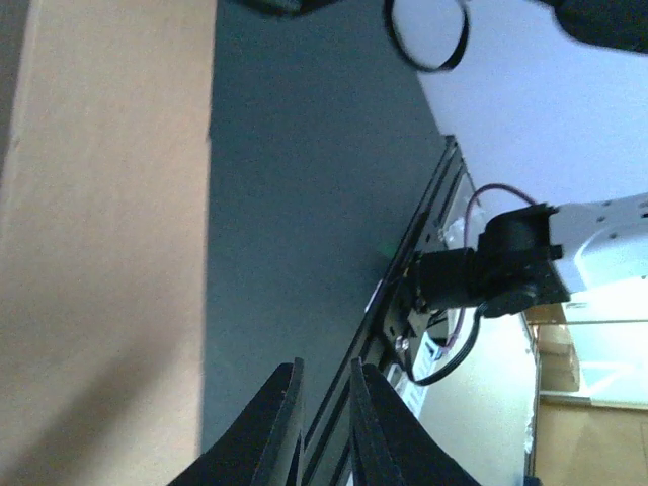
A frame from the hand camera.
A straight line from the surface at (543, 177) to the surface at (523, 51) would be 0.203 m long.
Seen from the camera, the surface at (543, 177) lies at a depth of 0.635 m.
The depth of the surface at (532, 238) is 0.339 m.
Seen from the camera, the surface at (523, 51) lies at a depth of 0.529 m.
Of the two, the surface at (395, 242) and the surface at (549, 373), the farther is the surface at (549, 373).
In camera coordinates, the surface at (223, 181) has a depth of 0.256 m.
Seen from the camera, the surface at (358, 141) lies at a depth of 0.401 m.
